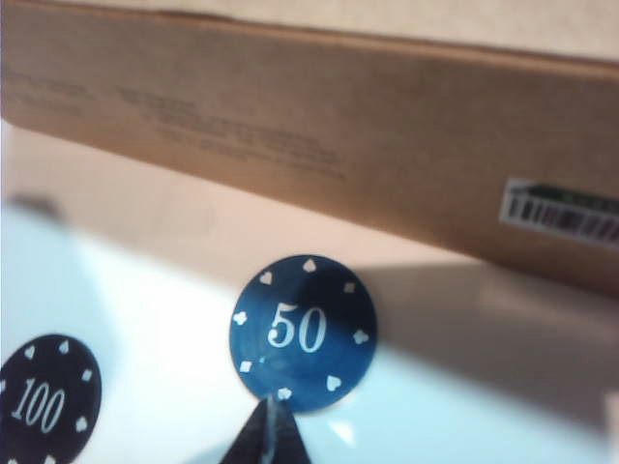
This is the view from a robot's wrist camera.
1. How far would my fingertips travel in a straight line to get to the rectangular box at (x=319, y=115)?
6.1 centimetres
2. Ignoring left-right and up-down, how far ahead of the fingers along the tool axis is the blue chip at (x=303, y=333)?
1.9 centimetres
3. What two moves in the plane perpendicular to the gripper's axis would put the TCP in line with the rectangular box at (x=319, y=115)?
right 0.9 centimetres, then up 5.9 centimetres
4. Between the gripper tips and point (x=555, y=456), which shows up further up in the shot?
the gripper tips
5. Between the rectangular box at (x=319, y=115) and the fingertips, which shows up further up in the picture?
the rectangular box at (x=319, y=115)
